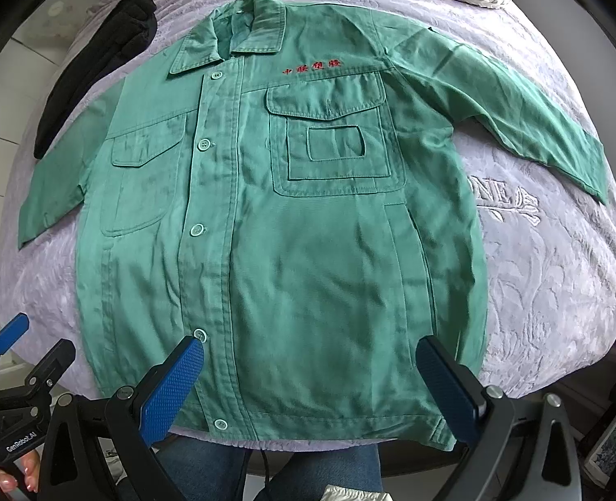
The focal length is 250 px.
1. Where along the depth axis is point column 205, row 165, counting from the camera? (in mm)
258 millimeters
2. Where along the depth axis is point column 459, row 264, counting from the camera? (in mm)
178 millimeters
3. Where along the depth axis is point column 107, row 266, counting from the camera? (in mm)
247 millimeters
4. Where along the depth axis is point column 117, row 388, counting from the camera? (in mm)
231 millimeters
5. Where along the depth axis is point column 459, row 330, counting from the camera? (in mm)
165 millimeters
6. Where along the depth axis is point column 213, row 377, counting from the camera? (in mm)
212 millimeters
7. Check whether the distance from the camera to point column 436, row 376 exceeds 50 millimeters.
Yes
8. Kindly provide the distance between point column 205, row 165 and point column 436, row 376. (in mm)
285 millimeters
